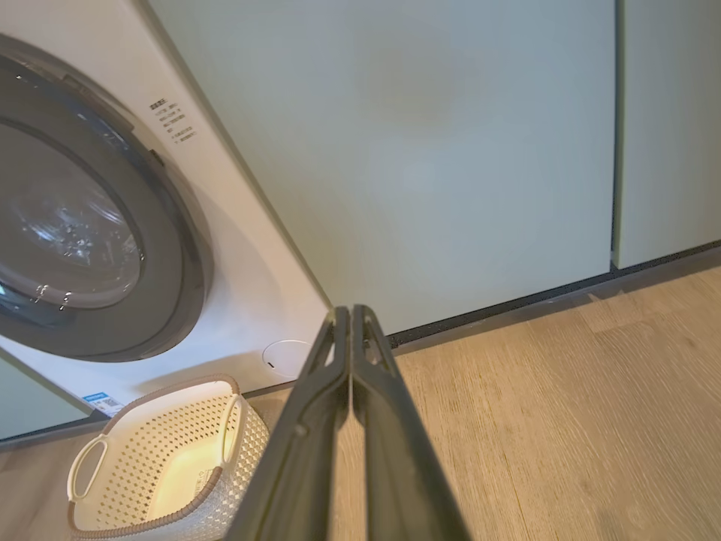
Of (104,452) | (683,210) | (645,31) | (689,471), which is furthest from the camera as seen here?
(104,452)

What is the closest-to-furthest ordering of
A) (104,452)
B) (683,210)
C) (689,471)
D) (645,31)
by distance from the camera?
(645,31) < (689,471) < (683,210) < (104,452)

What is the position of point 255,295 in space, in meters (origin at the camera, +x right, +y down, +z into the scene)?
(-0.162, 0.039, 0.556)

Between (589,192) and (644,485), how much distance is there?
0.36 m

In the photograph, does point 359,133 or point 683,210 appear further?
point 683,210

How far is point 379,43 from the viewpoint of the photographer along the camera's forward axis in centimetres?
35.4

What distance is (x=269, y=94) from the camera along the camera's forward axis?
0.38 meters

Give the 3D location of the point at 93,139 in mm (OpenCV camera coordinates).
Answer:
(-277, -136, 362)

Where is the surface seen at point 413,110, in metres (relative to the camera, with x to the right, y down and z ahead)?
(0.056, -0.174, 0.396)

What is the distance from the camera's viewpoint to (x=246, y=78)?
0.37 meters

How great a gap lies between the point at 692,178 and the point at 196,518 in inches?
30.49

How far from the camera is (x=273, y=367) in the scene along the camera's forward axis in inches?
26.56

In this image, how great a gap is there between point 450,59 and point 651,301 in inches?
20.32

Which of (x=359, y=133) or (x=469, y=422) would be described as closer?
(x=359, y=133)

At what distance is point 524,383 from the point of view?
0.57 meters

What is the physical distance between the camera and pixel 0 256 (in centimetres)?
52.4

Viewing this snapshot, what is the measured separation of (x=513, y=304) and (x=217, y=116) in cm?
50.7

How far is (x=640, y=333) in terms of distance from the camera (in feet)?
1.84

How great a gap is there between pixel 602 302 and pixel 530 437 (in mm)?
274

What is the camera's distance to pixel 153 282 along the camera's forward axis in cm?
50.0

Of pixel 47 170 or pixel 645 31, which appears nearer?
pixel 645 31

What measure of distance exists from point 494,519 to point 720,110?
1.826 ft

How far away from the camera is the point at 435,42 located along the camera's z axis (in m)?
0.36
